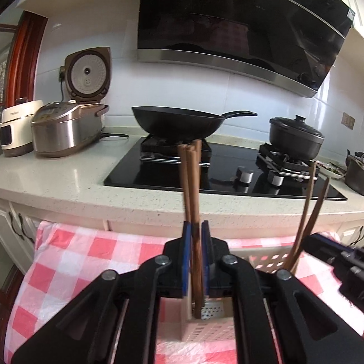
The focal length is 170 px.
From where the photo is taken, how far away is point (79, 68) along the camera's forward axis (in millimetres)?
570

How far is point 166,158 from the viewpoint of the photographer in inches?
20.30

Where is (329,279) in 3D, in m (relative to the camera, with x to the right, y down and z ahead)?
(0.347, 0.235, 0.248)

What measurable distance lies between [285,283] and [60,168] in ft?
1.85

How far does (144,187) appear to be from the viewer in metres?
0.38

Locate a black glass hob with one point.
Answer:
(168, 171)

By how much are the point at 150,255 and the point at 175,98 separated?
0.71m

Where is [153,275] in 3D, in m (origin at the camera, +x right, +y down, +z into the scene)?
(-0.014, 0.042, 0.069)

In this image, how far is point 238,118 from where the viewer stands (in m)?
0.82

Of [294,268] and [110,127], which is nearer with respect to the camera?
[294,268]

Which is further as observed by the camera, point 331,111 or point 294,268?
point 331,111

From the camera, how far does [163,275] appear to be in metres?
0.07

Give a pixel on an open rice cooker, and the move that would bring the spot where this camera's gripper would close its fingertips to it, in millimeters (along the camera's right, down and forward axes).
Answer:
(68,131), offset (-398, -205, 343)

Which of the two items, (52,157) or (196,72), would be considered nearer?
(52,157)

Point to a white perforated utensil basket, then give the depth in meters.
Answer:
(211, 328), 0.117 meters

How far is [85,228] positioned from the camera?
36.5 cm

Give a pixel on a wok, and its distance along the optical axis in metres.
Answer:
[176,123], 0.437 metres

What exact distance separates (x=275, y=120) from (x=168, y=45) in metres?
0.52

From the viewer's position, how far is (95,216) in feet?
1.06

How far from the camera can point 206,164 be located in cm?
51.8

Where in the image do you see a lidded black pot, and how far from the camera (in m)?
(294, 137), 0.490 m

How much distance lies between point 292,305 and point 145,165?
468mm

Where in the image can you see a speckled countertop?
(84, 190)
